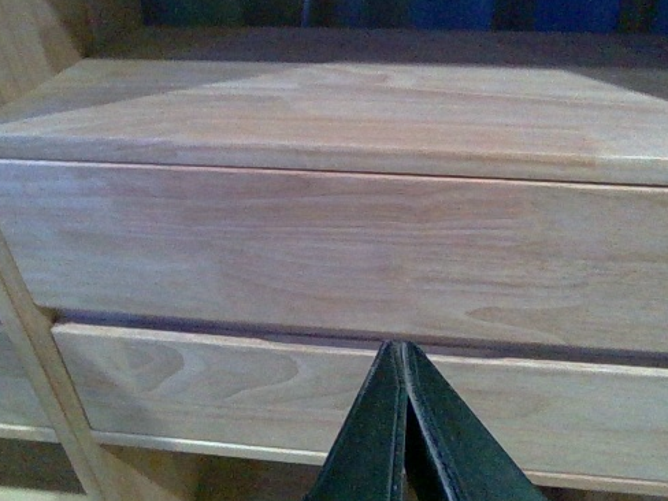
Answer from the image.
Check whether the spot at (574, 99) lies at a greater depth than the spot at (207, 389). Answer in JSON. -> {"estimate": false}
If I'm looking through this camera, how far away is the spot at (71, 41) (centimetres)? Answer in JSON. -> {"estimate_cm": 47.6}
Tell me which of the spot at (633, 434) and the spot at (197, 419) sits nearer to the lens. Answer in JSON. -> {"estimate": "spot at (633, 434)"}
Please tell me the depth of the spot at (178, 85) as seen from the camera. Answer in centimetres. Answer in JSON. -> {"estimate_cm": 43.0}
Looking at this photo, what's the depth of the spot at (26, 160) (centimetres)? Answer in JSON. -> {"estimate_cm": 36.2}
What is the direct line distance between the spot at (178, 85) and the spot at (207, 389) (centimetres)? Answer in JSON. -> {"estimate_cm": 25.8}
